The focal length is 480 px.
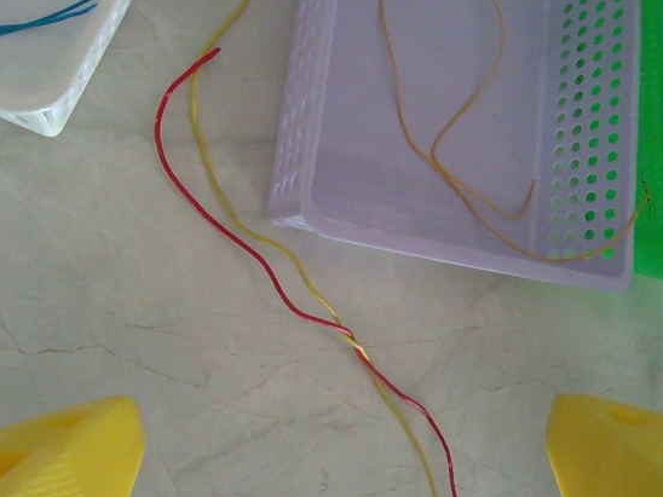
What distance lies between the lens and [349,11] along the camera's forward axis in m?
0.330

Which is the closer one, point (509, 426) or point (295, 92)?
point (295, 92)

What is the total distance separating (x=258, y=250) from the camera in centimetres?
29.4

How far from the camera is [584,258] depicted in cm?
35.0

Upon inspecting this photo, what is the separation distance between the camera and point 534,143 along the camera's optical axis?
1.328ft

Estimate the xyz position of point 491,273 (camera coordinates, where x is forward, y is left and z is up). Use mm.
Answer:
(379, -129, -20)

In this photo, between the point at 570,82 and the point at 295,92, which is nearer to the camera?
the point at 295,92

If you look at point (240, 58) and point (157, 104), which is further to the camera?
point (240, 58)

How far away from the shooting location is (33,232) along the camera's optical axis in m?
0.243

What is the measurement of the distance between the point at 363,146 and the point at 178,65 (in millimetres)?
129

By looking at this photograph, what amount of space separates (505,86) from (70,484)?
1.341 feet

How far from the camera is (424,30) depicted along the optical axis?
0.358 meters

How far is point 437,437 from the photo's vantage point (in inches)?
13.67

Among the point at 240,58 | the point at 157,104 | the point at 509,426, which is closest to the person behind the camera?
the point at 157,104

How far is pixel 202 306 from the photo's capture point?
278 millimetres

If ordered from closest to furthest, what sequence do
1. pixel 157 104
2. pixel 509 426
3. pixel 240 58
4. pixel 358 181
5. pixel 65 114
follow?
1. pixel 65 114
2. pixel 157 104
3. pixel 240 58
4. pixel 358 181
5. pixel 509 426

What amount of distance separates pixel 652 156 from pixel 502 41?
0.494 feet

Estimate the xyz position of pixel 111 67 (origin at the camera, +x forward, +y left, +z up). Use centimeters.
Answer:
(26.2, 12.2, 10.1)

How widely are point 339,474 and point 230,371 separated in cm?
10.3

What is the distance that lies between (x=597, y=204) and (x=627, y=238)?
36 mm

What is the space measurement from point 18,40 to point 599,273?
1.266 feet

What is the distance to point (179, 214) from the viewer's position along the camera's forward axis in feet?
0.902

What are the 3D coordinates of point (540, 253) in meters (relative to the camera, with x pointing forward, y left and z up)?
(0.390, -0.173, -0.004)
